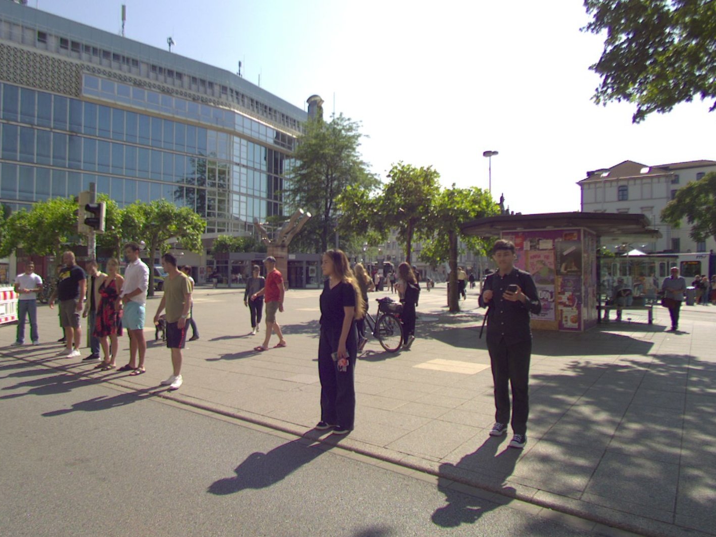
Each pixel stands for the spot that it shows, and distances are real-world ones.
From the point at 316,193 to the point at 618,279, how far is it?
4803cm

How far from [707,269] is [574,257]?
30.7m

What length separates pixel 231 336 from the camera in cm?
1187

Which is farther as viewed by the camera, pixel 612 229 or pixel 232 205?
pixel 232 205

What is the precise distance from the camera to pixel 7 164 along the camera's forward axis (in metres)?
50.5

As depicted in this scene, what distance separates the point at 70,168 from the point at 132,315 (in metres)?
58.2

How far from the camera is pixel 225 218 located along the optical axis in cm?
7024

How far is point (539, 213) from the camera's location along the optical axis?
1214 centimetres

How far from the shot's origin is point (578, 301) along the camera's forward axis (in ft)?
41.9

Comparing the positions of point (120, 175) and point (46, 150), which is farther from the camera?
point (120, 175)

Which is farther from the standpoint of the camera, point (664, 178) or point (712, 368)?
point (664, 178)

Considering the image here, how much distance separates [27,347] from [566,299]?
486 inches

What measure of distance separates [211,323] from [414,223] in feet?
23.4

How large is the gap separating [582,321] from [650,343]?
177 cm

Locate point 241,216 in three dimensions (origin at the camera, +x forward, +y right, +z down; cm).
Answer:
(7441, -1769, -757)

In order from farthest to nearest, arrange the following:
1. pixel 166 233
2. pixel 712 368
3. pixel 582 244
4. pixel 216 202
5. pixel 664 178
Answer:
pixel 664 178
pixel 216 202
pixel 166 233
pixel 582 244
pixel 712 368

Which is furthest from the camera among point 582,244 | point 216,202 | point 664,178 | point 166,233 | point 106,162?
point 664,178

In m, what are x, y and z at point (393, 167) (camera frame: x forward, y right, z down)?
(15.57, 1.05, -3.02)

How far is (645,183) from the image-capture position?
7917cm

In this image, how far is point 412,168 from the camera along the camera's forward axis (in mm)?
15717

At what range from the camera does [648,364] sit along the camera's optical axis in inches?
342

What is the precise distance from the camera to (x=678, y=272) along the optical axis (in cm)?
1436

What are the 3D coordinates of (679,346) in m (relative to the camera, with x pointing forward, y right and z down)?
(10.93, 6.46, 1.53)
